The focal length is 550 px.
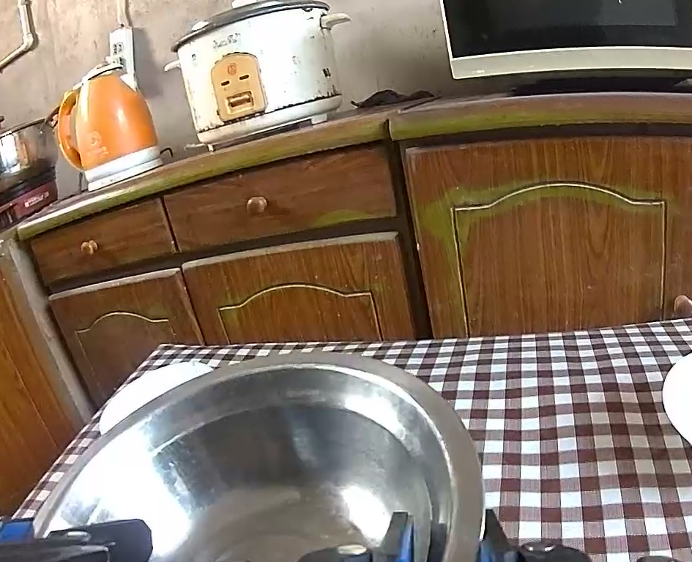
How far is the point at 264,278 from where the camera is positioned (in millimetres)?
821

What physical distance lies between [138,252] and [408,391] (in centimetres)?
81.7

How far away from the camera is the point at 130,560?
153 mm

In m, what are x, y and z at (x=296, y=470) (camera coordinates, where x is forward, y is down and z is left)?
(0.188, 0.067, 0.019)

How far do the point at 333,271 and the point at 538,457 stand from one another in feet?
1.465

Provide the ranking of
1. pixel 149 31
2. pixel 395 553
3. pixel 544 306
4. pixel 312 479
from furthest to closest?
pixel 149 31, pixel 544 306, pixel 312 479, pixel 395 553

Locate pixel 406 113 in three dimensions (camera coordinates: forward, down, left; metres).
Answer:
(0.651, -0.209, -0.068)

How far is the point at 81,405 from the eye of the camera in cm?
109.3

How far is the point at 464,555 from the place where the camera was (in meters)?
0.107

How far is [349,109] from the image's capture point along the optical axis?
113.7 centimetres

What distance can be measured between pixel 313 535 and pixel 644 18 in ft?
2.264

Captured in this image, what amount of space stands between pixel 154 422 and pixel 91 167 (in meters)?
0.953

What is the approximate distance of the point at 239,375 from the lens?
0.194 metres

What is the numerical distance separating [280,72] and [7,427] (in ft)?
2.957

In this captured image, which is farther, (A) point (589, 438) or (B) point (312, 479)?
(A) point (589, 438)

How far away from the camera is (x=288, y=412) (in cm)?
19.2

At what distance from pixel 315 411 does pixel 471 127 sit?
514mm

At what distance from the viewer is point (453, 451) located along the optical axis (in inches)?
5.34

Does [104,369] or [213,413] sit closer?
[213,413]

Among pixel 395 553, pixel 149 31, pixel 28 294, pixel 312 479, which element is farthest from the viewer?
pixel 149 31

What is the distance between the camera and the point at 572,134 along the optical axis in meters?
0.587

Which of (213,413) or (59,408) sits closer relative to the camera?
(213,413)

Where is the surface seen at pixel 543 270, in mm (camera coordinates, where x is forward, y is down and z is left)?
(659, -19, -247)
